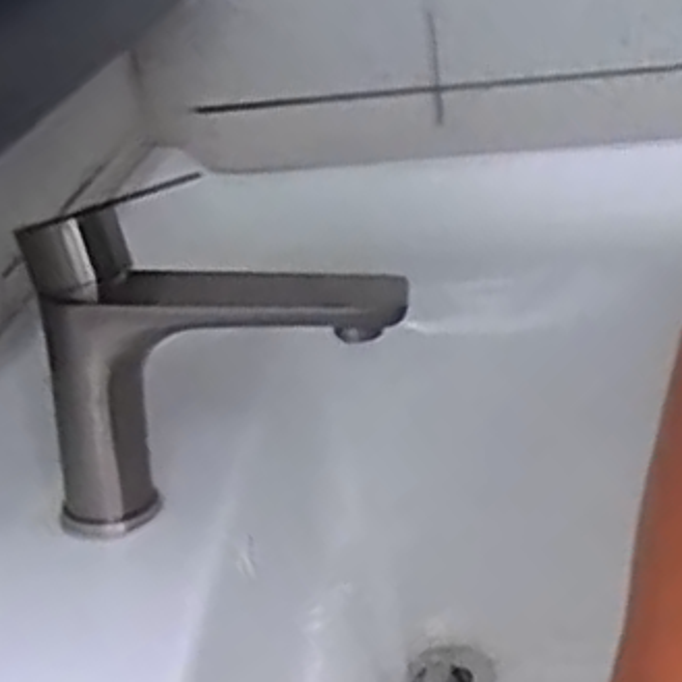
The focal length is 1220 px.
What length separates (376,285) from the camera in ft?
1.82

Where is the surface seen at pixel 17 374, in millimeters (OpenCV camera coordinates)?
(-161, 17, 633)

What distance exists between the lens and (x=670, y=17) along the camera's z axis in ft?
2.86

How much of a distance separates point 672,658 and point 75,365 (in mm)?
325

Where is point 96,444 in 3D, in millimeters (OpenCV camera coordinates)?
(-113, 48, 583)

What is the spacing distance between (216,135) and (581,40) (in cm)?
28.7

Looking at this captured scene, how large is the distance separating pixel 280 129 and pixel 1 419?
1.334ft

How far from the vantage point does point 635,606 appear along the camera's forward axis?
0.36 m

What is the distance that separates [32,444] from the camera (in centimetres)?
65.1

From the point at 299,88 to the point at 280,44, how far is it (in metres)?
0.04

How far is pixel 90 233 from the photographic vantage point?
20.99 inches

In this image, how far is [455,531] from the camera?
0.73 meters

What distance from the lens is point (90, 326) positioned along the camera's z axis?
55.0 centimetres

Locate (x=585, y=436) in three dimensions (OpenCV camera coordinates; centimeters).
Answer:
(15.6, 6.1, 76.7)

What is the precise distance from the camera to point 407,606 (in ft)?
2.32

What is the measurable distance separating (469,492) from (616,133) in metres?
0.32

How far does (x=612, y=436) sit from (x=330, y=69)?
0.35 metres

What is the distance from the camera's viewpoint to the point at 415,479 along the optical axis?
0.72 m
